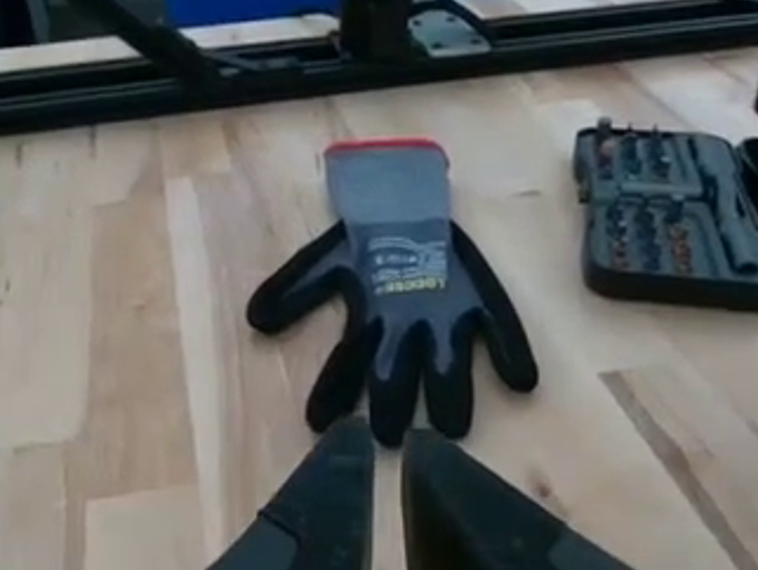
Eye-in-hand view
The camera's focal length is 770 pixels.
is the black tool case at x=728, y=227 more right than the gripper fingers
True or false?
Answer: True
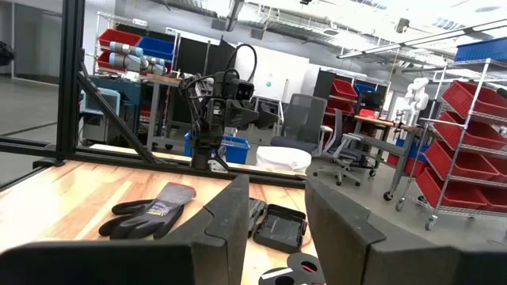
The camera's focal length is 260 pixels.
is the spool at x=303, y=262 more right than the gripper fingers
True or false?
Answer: True
